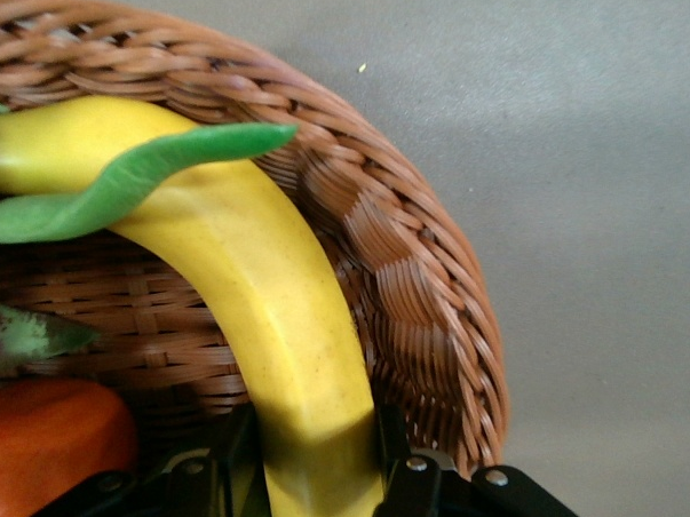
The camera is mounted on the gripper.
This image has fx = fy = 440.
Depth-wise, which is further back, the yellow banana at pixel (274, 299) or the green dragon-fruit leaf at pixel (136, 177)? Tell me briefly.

Probably the yellow banana.

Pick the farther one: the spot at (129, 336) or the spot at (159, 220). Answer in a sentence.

That would be the spot at (129, 336).

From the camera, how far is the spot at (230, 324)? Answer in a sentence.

I'd estimate 0.134 meters.

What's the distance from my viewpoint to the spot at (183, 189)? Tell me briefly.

Around 0.118 meters.

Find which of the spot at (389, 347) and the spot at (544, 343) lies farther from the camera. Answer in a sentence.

It's the spot at (544, 343).

